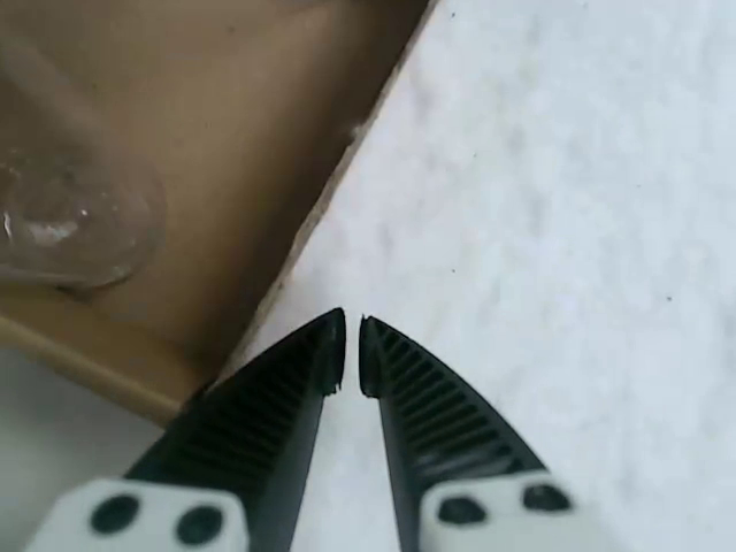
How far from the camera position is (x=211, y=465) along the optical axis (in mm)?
87

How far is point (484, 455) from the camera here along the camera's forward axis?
0.090 meters

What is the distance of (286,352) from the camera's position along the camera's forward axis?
0.122 metres

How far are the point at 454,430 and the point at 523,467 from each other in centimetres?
1.4

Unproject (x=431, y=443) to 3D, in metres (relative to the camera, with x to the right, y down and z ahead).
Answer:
(0.009, 0.030, 0.092)

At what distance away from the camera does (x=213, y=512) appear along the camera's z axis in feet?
0.244

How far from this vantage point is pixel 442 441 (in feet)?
0.304

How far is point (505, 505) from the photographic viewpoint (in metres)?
0.077

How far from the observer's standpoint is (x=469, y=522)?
7.4 centimetres

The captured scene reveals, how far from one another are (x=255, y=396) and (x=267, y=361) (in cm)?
1.3

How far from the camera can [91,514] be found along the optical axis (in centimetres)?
7.1

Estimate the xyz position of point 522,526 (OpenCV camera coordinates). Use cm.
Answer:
(2.0, 3.5, 7.3)

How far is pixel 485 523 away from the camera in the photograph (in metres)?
0.074

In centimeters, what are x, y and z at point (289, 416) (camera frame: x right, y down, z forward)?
(-1.7, 2.7, 10.1)

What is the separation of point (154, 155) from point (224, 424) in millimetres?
101
